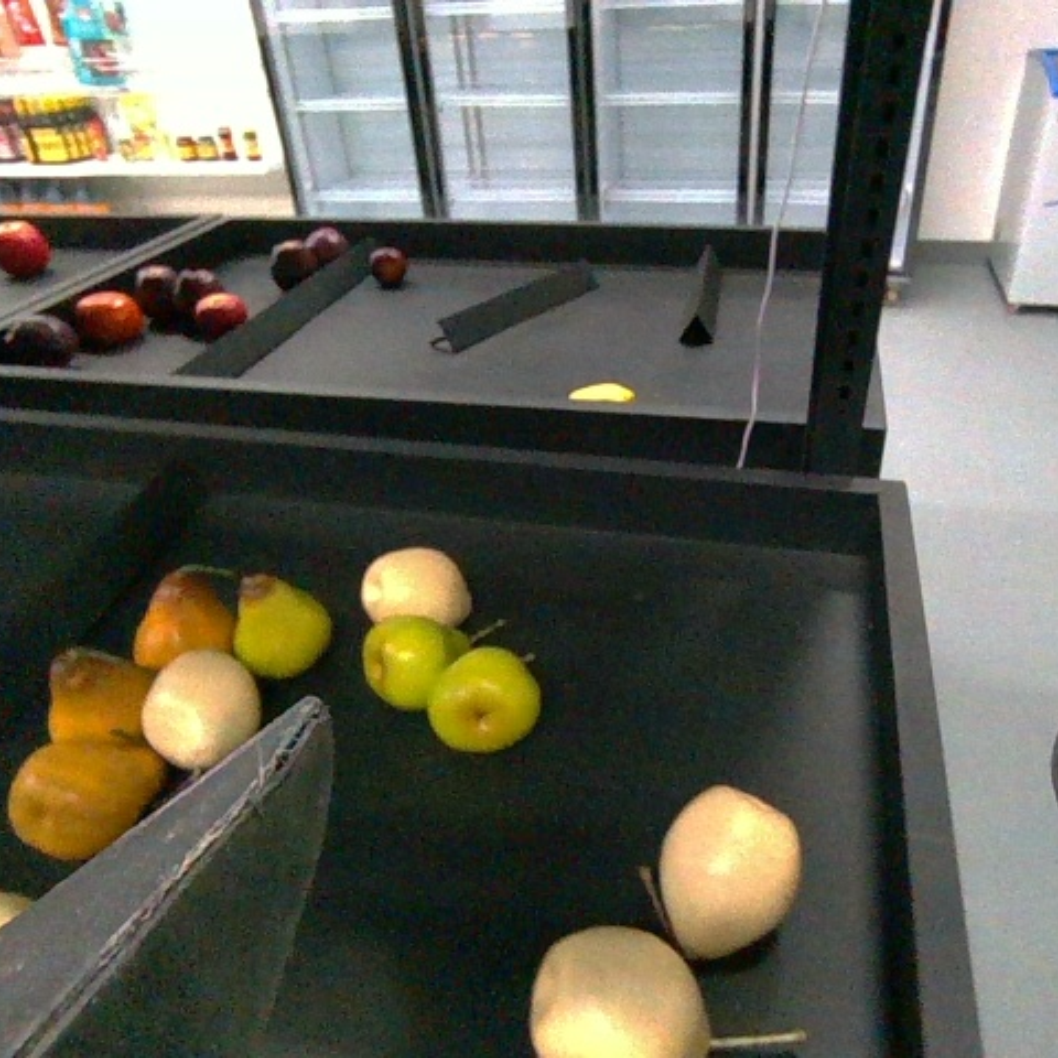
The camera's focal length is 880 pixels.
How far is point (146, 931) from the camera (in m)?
0.067
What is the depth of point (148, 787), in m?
0.588
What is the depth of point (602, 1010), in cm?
42.0
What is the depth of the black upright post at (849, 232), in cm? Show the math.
True span ≈ 5.5 cm
Opposite edges: (826, 229), (892, 239)
Apparent span = √((892 − 826)² + (239 − 229)²) = 67 px
Depth = focal length × true span ÷ apparent span = 880 × 5.5 ÷ 67 = 72.2 cm
